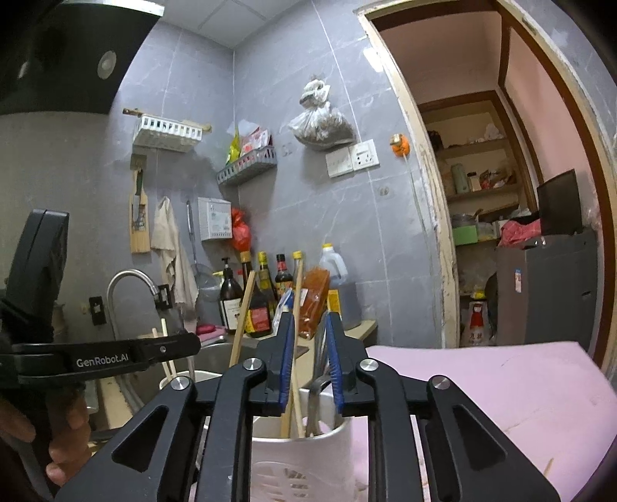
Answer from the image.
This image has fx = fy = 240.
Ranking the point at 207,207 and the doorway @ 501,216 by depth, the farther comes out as the doorway @ 501,216.
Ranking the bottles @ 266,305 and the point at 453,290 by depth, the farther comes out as the bottles @ 266,305.
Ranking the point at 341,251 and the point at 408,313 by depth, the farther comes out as the point at 341,251.
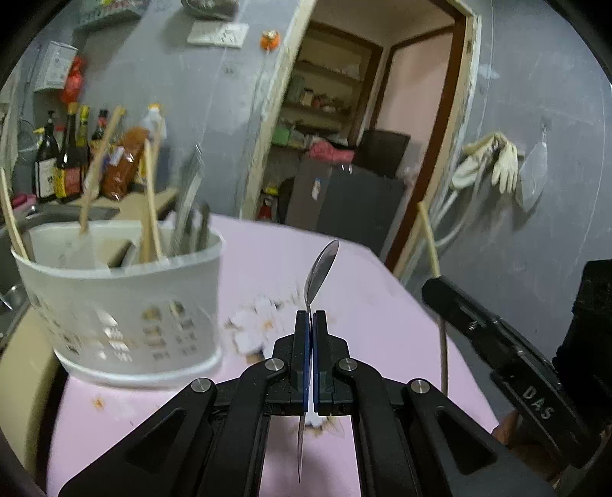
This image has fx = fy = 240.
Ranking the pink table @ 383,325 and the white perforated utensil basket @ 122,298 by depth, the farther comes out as the pink table.
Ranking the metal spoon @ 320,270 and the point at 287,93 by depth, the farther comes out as the point at 287,93.
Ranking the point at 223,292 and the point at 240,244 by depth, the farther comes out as the point at 240,244.
